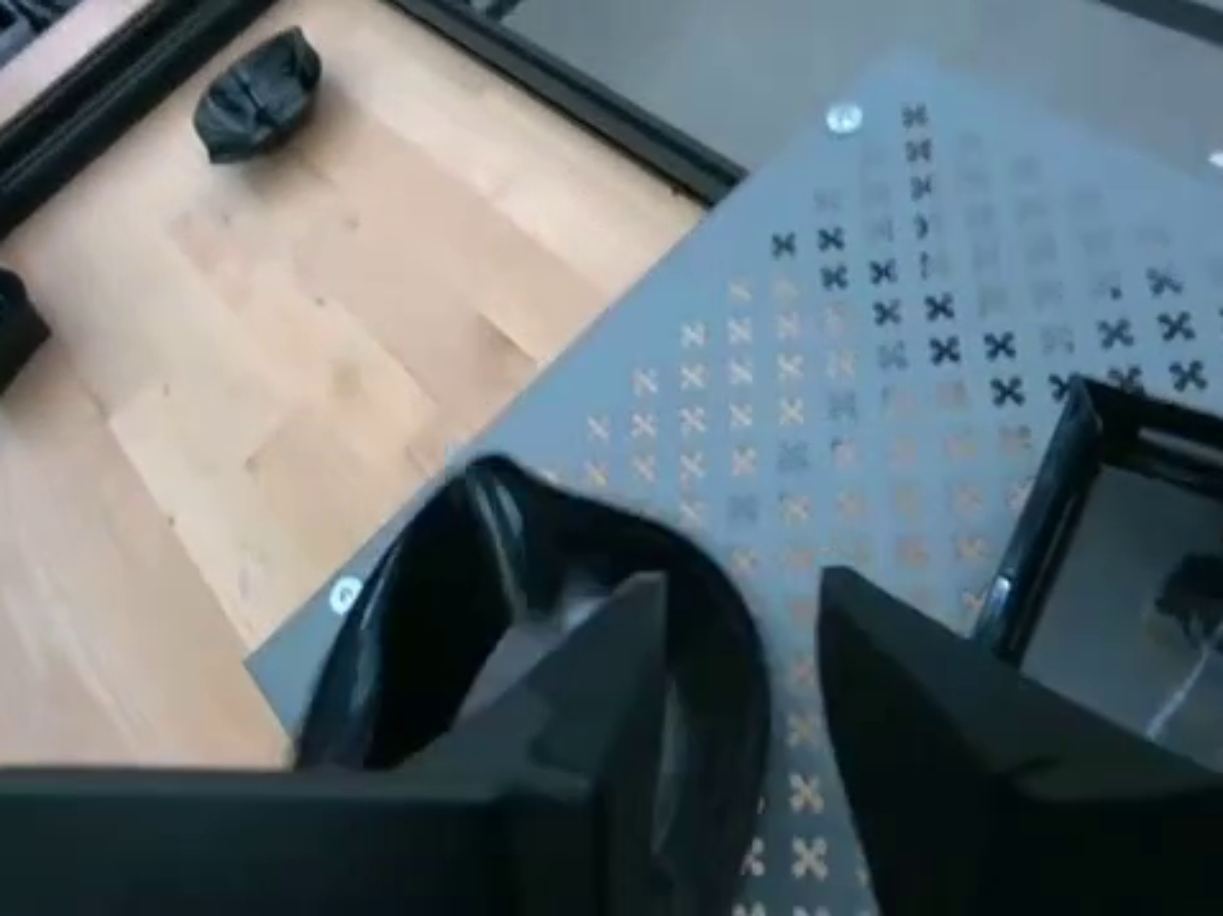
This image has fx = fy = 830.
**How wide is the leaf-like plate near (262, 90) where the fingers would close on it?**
About 8.4 cm.

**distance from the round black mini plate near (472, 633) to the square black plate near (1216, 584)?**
About 12.6 cm.

